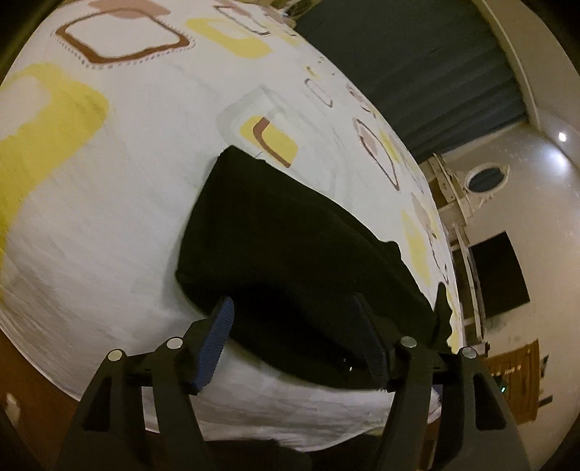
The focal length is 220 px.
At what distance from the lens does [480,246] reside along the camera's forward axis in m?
1.712

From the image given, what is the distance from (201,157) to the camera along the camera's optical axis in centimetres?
18.4

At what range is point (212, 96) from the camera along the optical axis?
0.226 metres

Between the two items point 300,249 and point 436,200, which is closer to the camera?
point 300,249

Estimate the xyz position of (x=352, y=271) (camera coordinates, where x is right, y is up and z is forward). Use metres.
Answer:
(0.066, -0.033, 0.238)

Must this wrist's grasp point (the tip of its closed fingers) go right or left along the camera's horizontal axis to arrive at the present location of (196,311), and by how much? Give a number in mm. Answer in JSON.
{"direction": "left", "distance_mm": 64}

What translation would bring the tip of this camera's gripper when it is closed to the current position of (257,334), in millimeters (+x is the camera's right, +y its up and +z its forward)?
(-25, -33, 21)

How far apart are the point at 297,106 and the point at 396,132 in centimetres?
291.3

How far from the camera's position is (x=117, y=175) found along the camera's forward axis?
0.122m

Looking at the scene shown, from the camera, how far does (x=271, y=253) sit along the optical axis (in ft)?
0.586

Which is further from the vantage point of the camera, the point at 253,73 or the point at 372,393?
the point at 253,73

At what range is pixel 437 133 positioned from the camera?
2.408 metres

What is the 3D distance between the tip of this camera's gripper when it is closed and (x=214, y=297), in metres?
0.052

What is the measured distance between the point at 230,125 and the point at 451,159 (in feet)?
12.436

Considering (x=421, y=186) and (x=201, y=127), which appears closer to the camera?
(x=201, y=127)

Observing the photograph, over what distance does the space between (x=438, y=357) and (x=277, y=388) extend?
132 millimetres

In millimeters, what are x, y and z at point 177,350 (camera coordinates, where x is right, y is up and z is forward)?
(-41, -39, 66)

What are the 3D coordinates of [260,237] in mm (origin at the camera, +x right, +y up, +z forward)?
(-25, 4, 179)

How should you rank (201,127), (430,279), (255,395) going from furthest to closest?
(430,279), (201,127), (255,395)

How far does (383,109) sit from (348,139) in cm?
259.9

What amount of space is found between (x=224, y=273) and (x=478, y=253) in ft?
8.192

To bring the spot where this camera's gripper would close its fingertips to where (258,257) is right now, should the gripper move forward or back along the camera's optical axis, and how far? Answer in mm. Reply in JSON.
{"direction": "forward", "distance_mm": 38}

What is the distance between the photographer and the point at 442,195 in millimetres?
2222

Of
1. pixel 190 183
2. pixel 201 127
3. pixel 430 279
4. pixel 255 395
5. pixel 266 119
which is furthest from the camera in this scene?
pixel 430 279

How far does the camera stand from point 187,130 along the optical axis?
18.2 centimetres

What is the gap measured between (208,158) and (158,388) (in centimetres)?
19.2

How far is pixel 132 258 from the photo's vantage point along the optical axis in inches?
4.57
